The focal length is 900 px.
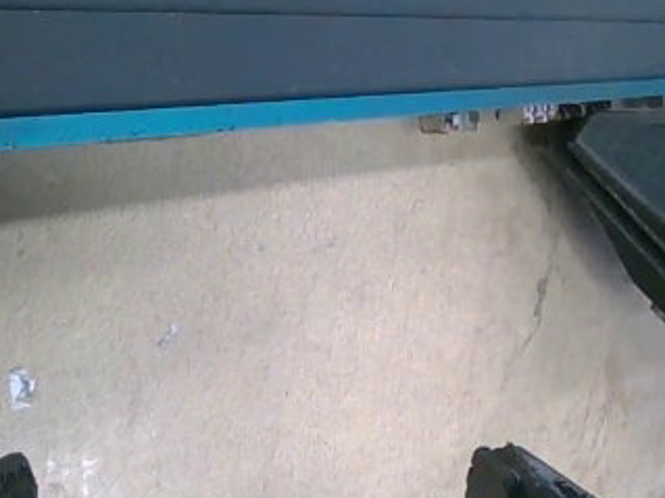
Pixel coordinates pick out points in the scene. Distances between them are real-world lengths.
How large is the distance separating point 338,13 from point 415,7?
0.02m

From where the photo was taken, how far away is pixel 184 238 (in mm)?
208

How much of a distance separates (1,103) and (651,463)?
1.083ft

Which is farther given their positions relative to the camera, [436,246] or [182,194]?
[436,246]

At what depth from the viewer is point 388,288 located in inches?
10.12

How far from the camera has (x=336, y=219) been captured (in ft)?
0.79

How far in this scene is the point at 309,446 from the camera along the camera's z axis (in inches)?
9.44

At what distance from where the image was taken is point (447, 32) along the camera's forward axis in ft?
0.66

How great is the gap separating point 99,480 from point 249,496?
0.147 feet

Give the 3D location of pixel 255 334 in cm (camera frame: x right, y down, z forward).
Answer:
(-2.0, 2.2, 22.4)

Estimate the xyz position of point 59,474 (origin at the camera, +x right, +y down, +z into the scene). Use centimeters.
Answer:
(-5.9, 4.9, 18.9)

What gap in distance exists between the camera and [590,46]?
0.24 m

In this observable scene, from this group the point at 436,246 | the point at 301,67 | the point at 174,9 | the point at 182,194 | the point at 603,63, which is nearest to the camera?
the point at 174,9

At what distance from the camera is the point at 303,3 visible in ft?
0.56

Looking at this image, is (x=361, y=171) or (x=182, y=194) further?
(x=361, y=171)

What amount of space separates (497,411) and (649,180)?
0.09m

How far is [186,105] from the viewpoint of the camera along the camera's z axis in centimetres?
15.5

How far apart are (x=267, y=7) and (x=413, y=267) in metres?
0.12

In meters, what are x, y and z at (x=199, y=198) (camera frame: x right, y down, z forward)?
(-0.031, -0.011, 0.210)

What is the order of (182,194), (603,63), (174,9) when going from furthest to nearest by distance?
(603,63) → (182,194) → (174,9)

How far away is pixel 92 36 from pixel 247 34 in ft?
0.10

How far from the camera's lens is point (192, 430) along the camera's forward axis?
21.3cm

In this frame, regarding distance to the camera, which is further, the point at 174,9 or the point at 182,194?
the point at 182,194
